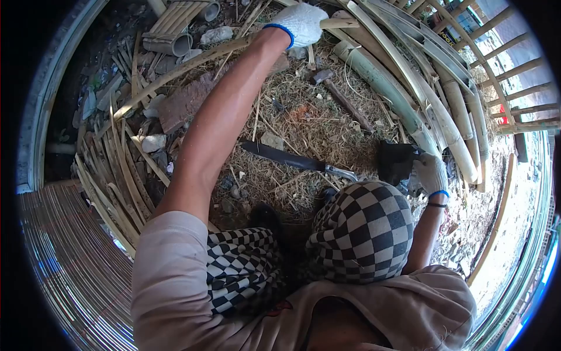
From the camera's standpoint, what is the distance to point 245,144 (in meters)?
0.557

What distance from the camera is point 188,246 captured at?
15.1 centimetres

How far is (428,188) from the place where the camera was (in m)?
0.336

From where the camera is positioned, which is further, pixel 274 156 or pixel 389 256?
pixel 274 156

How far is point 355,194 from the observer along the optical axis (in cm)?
21.9

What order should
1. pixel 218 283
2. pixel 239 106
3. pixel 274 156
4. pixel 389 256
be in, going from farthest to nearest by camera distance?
pixel 274 156
pixel 239 106
pixel 218 283
pixel 389 256

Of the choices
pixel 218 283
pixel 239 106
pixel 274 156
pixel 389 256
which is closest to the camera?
pixel 389 256

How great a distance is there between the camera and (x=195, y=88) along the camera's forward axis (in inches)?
19.11

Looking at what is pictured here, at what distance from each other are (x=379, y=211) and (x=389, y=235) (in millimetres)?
30

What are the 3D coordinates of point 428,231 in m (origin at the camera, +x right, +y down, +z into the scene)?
(0.319, 0.134, 0.313)

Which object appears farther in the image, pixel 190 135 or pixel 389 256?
pixel 190 135

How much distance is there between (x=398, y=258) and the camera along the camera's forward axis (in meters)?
0.175

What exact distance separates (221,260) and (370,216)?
22.2 centimetres

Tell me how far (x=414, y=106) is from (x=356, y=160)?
0.362 metres

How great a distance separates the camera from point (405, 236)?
169 mm

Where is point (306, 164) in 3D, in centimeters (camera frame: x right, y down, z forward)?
(4.4, -2.8, 56.2)

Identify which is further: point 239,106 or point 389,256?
point 239,106

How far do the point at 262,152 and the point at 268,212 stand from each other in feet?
0.646

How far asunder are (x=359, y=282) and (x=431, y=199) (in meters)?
0.278

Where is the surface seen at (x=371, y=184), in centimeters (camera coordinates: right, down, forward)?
(10.3, 1.4, 21.8)

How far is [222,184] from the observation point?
560mm

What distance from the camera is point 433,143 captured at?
562 mm

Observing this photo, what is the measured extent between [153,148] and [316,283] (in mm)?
667
